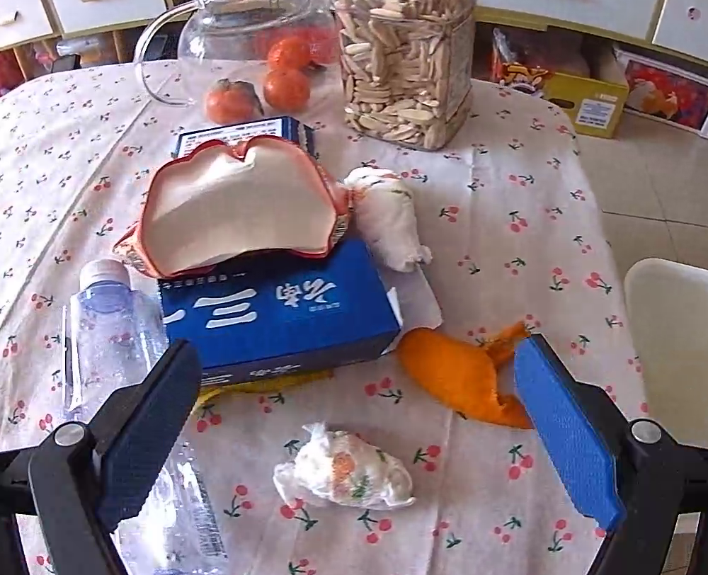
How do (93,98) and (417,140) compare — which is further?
(93,98)

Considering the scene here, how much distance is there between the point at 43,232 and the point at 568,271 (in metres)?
0.382

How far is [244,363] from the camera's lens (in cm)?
17.6

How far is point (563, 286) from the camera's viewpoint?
0.806 ft

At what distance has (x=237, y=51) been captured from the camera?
28.4 cm

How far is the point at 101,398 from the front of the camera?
0.179m

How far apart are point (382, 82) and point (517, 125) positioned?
12.1cm

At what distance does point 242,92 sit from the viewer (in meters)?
0.312

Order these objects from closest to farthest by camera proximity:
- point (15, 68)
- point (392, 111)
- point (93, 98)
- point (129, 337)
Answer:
point (129, 337)
point (392, 111)
point (93, 98)
point (15, 68)

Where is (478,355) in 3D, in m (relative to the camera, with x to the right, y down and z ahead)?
(0.059, 0.034, 0.202)

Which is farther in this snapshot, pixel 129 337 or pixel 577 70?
pixel 577 70

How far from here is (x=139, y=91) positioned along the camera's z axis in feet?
1.211

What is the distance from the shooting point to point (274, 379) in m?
0.211

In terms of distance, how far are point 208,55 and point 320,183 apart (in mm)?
184

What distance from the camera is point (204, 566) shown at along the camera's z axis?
16.6cm

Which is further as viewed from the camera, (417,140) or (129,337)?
(417,140)

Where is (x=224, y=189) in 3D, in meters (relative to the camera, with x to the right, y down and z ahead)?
(-0.056, -0.041, 0.180)

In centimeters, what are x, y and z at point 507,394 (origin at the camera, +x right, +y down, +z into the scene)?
(7.9, 5.7, 21.3)

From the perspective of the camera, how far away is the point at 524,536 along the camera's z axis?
0.570 ft

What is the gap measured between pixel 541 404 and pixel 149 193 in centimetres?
16.8

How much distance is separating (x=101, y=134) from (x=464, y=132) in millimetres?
324

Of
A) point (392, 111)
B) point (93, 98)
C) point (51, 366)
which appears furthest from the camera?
point (93, 98)

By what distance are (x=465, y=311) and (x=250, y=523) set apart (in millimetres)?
159
